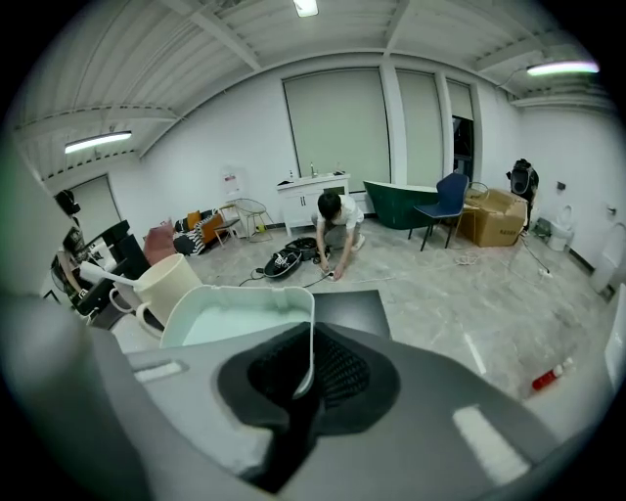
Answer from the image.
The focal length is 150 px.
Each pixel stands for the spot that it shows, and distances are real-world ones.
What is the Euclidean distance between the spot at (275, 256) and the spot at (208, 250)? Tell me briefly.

Just about 1.91 meters.

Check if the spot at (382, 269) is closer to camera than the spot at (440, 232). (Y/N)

Y.

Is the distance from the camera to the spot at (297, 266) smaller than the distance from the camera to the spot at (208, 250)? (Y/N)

Y.

